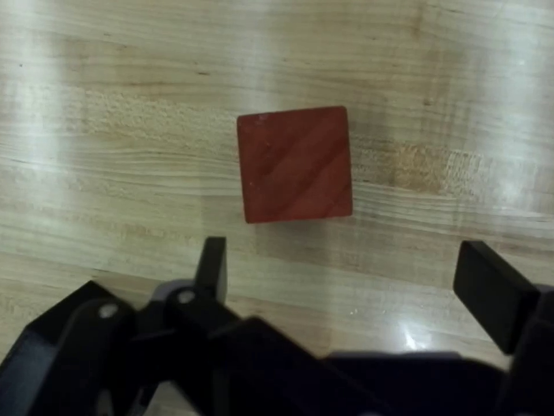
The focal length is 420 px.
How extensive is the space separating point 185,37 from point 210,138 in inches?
2.23

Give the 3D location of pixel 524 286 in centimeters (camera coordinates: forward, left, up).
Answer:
(12.7, -7.2, -2.3)

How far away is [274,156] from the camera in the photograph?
18.4 cm

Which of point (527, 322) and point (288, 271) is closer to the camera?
point (527, 322)

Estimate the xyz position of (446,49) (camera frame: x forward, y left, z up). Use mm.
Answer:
(230, -91, 85)

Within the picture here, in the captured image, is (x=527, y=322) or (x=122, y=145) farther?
(x=122, y=145)

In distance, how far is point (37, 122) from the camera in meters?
0.24

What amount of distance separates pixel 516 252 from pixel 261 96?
0.17m

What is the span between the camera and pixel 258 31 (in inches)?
9.10

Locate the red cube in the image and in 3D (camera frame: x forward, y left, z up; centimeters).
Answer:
[295, 164], at (18.4, -0.8, 1.9)

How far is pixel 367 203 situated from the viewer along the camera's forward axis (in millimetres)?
242

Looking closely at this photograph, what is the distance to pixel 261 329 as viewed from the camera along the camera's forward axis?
0.305ft

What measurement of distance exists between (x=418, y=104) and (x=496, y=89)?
0.04 m

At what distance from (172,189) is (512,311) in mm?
179

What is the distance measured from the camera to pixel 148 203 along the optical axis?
245mm

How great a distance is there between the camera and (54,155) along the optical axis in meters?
0.24

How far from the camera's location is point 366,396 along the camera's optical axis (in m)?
0.07
